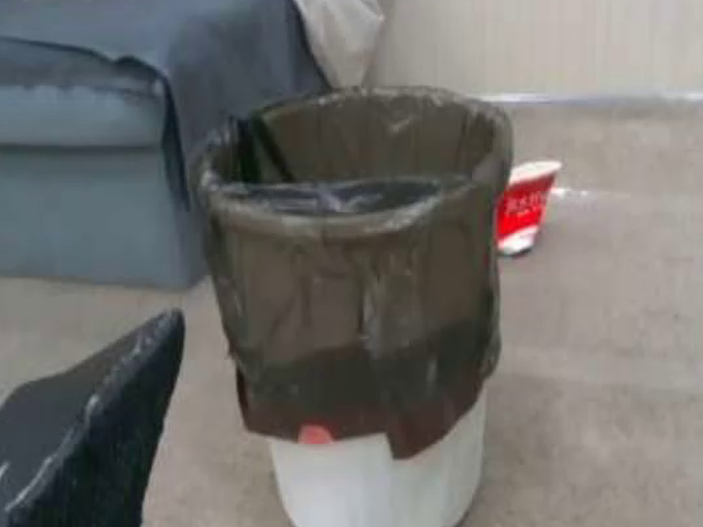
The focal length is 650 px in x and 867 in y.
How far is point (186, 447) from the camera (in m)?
0.686
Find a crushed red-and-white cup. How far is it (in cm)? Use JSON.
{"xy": [524, 200], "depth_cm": 92.0}
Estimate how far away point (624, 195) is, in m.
1.036
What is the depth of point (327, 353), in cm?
44.3
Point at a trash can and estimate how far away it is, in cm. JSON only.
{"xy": [348, 200], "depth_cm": 40.5}
